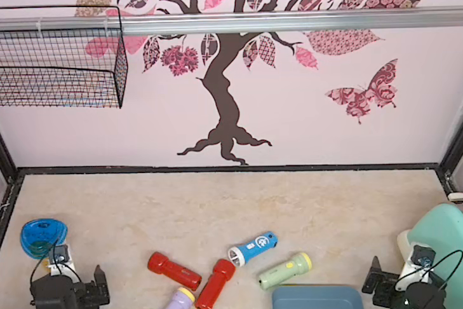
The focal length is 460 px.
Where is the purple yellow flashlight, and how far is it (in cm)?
(183, 298), 95.2 cm
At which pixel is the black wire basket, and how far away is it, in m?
(33, 57), 0.962 m
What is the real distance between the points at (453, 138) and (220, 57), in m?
0.662
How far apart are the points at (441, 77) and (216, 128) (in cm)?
55.6
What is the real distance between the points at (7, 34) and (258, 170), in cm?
66.7
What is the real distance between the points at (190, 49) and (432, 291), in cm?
69.8
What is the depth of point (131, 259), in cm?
106.7
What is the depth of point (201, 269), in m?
1.033
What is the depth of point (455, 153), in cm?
121.9
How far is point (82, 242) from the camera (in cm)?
109.3
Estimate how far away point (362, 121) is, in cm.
119.5
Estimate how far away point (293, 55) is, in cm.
104.3
